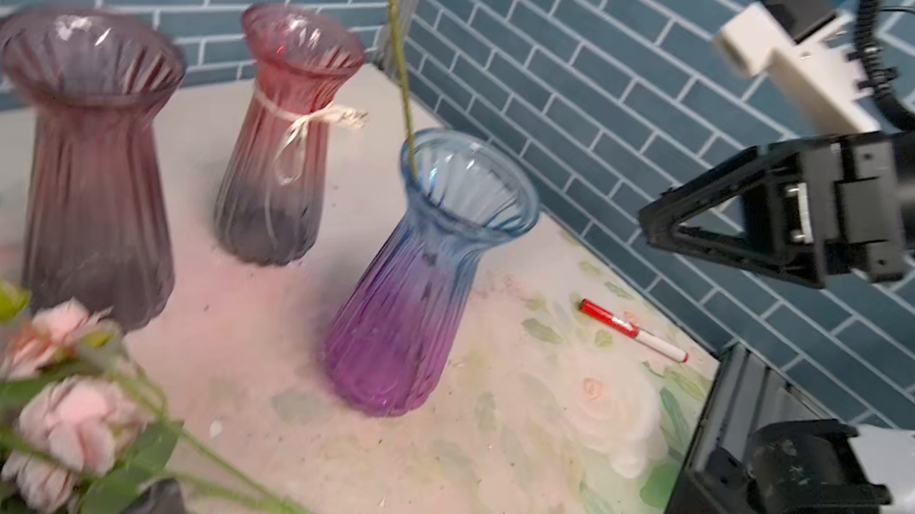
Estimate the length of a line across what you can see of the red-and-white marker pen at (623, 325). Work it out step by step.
Physical size: about 15.2 cm
Opposite edges: (579, 302), (686, 359)
Size in the image = sqrt((686 - 579)^2 + (359 - 302)^2) = 121 px
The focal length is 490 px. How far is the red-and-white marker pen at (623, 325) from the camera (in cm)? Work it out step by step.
Distance from the camera = focal length * physical size / size in the image = 490 * 15.2 / 121 = 61.6 cm
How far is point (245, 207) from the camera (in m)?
0.459
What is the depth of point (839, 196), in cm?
22.4
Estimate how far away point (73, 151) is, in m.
0.305
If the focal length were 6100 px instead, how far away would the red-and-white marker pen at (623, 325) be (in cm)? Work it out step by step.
Distance from the camera = focal length * physical size / size in the image = 6100 * 15.2 / 121 = 766.3 cm
